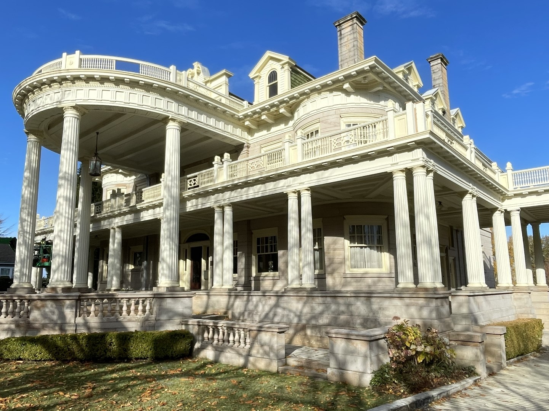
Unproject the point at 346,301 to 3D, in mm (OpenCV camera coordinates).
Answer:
(2118, 2799, 12230)

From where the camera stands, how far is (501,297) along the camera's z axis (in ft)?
49.4

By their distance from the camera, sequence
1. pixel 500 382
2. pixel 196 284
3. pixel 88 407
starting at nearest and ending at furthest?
pixel 88 407
pixel 500 382
pixel 196 284

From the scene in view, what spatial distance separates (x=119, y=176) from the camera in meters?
31.0

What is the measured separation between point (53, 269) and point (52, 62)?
27.7ft

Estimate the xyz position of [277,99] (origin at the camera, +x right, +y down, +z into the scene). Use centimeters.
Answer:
(15, -480, 1925)

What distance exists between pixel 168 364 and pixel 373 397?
216 inches

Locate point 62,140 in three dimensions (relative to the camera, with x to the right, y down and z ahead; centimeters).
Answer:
(-816, -251, 1719)

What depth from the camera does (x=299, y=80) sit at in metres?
21.8

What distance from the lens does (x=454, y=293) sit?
39.4 ft

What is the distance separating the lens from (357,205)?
1771cm

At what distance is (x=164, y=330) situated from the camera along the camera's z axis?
40.4ft

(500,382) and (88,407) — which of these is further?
(500,382)

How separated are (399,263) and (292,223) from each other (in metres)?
4.44

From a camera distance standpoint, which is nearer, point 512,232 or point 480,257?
point 480,257

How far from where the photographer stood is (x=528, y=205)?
61.4 feet

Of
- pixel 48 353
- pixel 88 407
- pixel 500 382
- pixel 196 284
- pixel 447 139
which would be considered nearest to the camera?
pixel 88 407

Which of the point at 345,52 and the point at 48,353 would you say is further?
the point at 345,52

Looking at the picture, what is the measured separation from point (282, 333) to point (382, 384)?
2.86 m

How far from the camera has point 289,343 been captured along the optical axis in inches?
524

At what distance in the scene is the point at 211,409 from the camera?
23.2ft

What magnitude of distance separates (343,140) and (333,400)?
9.14 meters

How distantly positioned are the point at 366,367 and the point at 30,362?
8495mm
